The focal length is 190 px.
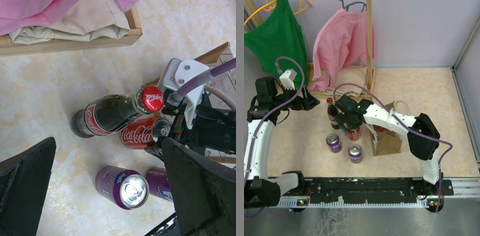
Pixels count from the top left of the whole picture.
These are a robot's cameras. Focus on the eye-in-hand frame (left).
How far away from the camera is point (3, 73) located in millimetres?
353

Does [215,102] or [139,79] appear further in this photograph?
[139,79]

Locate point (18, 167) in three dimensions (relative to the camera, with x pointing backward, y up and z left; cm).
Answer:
(-9.0, -2.4, 4.8)

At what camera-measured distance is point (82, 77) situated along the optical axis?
0.42 meters

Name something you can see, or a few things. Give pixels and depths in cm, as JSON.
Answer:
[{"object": "red crown cap", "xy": [152, 98], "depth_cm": 19.0}]

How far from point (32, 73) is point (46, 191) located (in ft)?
1.02

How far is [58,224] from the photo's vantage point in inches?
14.14

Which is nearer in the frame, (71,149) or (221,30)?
(71,149)

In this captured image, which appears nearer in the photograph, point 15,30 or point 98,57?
point 15,30

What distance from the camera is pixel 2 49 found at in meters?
0.33

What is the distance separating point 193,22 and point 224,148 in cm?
50.8

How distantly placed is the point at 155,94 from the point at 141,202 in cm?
20.7

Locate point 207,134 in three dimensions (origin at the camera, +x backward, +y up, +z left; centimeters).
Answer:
(-24.8, -2.1, -11.3)

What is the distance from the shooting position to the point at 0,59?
35.3 centimetres

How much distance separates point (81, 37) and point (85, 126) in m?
0.17

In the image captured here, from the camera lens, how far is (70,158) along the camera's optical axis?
386 millimetres

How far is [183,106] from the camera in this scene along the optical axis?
22.2 centimetres

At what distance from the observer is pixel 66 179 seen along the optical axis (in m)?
0.38
